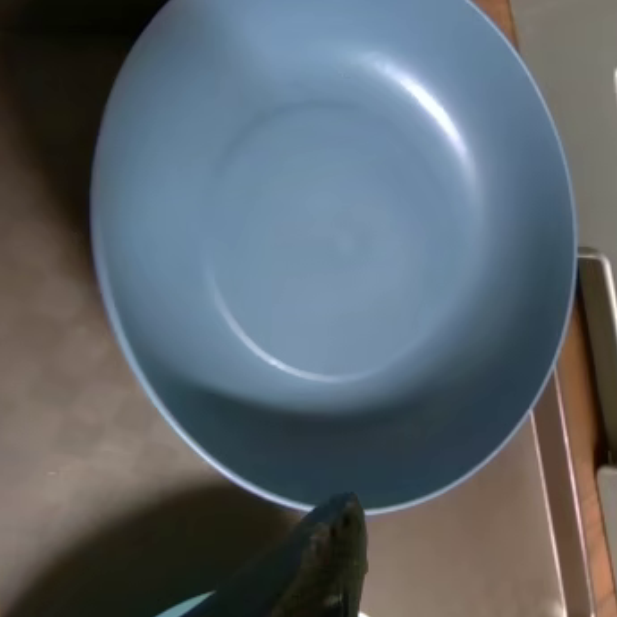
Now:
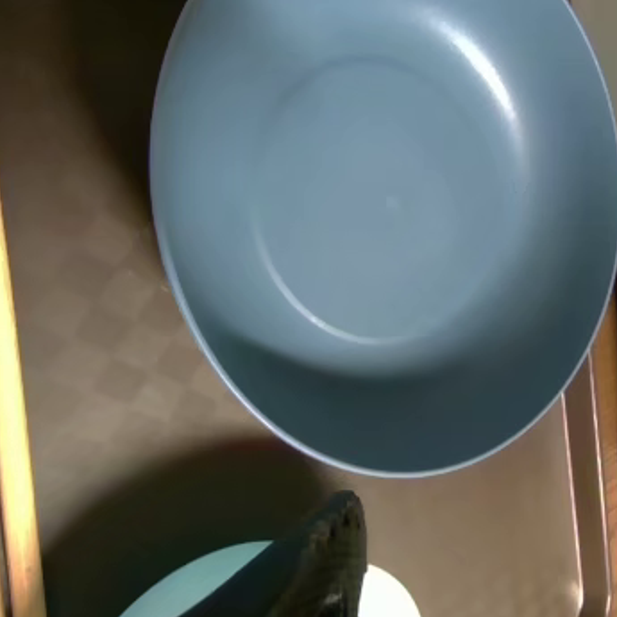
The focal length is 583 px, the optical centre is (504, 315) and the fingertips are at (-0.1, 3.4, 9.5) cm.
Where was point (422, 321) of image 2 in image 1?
[384, 354]
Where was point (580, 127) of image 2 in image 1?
[528, 156]
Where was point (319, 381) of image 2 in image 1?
[279, 424]
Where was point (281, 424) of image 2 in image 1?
[239, 470]
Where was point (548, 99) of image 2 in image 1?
[495, 132]
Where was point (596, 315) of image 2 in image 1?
[558, 332]
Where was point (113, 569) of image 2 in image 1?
out of view
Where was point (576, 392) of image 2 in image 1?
[545, 414]
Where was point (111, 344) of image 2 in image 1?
[66, 401]
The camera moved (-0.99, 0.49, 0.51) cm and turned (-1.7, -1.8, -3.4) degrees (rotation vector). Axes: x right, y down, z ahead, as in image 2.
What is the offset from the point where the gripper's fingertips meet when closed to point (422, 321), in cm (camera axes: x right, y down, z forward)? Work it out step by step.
In image 1: (384, 354)
Lens distortion: small
Corrected for the turn = (384, 354) rotated by (1.7, 1.8, 3.4) degrees = (402, 330)
Parallax in x = 402 - 422 = -20 px
Pixels from centre = 402 - 504 = -102 px
Depth = (focal length · move right - pixels from centre · move ahead) / parallax = (583 · (-0.99) - (-102) · 0.51) / (-20) = (-577.17 - (-52.02)) / (-20) = -525.15 / (-20) = 26.3 cm
Right of the camera = (x - centre x) · depth / focal length = (422 - 504) · 26.3 / 583 = -3.7 cm
Down from the camera = (y - centre y) · depth / focal length = (321 - 315) · 26.3 / 583 = 0.3 cm
From the fingertips = (right, down, depth) - fingertips = (-3.7, 0.3, 26.3) - (-0.1, 3.4, 9.5) = (-3.6, -3.1, 16.8) cm
Between the fingers? no
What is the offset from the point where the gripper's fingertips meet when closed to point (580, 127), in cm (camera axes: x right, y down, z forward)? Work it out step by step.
In image 1: (528, 156)
Lens distortion: small
Corrected for the turn = (528, 156) rotated by (1.7, 1.8, 3.4) degrees = (557, 139)
Parallax in x = 557 - 580 = -23 px
Pixels from centre = 557 - 504 = 53 px
Depth = (focal length · move right - pixels from centre · move ahead) / parallax = (583 · (-0.99) - 53 · 0.51) / (-23) = (-577.17 - 27.03) / (-23) = -604.2 / (-23) = 26.3 cm
Right of the camera = (x - centre x) · depth / focal length = (580 - 504) · 26.3 / 583 = 3.4 cm
Down from the camera = (y - centre y) · depth / focal length = (127 - 315) · 26.3 / 583 = -8.5 cm
From the fingertips = (right, down, depth) - fingertips = (3.4, -8.5, 26.3) - (-0.1, 3.4, 9.5) = (3.5, -11.9, 16.8) cm
Between the fingers? no
